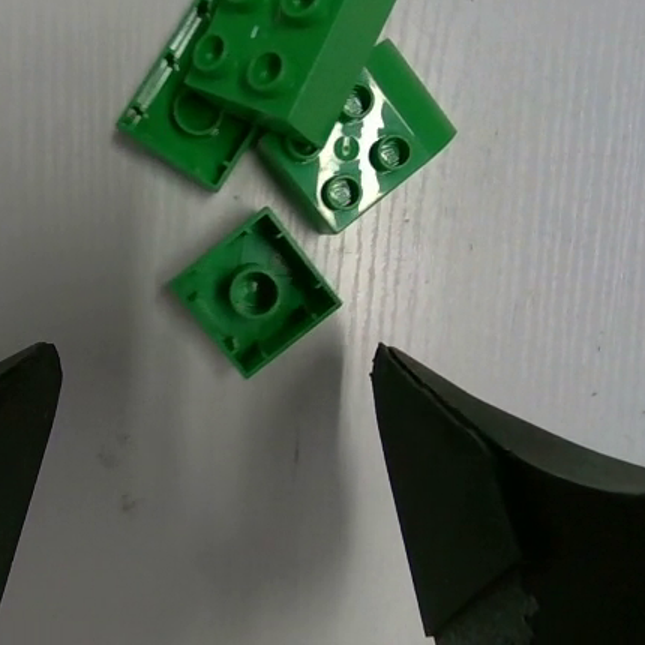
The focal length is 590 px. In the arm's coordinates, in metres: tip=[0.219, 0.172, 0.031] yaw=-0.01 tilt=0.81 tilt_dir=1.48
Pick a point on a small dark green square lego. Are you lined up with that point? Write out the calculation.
Small dark green square lego: pixel (254, 291)
Spot straight below the gripper: (211, 345)
Error right in the picture ≈ 0.010 m
Error up in the picture ≈ 0.017 m
Picture right, in the arm's axes = (cos(yaw), sin(yaw)) = (cos(-0.01), sin(-0.01)) = (1.000, -0.010)
Picture up, in the arm's axes = (-sin(yaw), cos(yaw)) = (0.010, 1.000)
Move = error right · picture right + error up · picture up = 0.010 · (1.000, -0.010) + 0.017 · (0.010, 1.000) = (0.010, 0.017) m
Goal = tip + move = (0.219, 0.172) + (0.010, 0.017) = (0.229, 0.189) m
Length of the move = √(0.010² + 0.017²) = 0.01972 m
Lined up (within 0.02 m)? 0.01972 < 0.02, so yes
